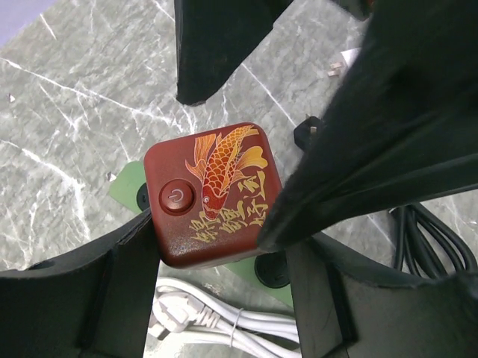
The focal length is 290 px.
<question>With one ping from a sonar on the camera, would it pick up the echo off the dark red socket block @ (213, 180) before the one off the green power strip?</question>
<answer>yes</answer>
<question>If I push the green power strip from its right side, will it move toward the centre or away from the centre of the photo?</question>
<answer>away from the centre</answer>
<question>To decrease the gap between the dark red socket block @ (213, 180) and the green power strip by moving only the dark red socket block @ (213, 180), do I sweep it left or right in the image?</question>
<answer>left</answer>
